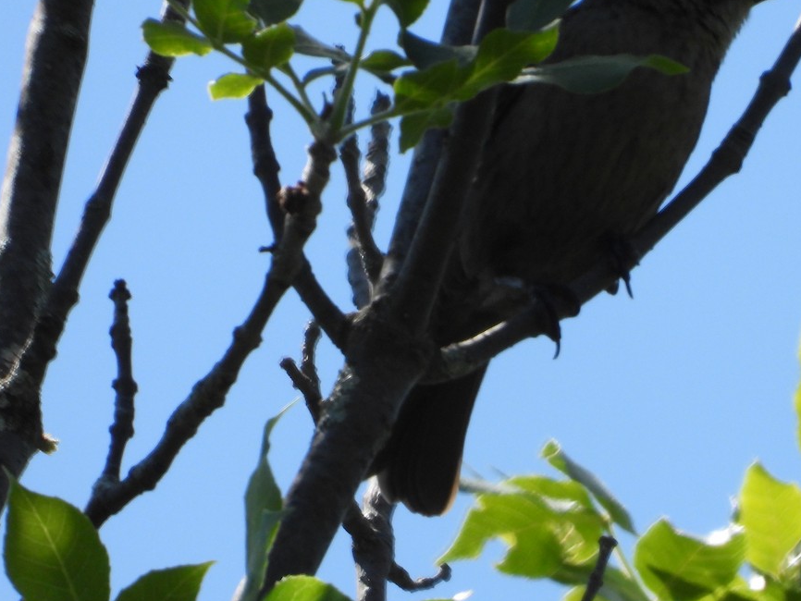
- the green leaf @ [258, 527] range from camera: 45.7 centimetres.
- the bare twig @ [276, 220] distance to camera: 56.3 centimetres.
- the spot at pixel [530, 542] observed depth: 52.7 centimetres.
- 3D distance between the bare twig @ [276, 220] and the green leaf @ [258, 527]: 13.0 centimetres.
- sensor-to-spot at pixel [95, 584] distance: 46.6 centimetres.
- distance camera to the spot at pixel [773, 553]: 50.7 centimetres.
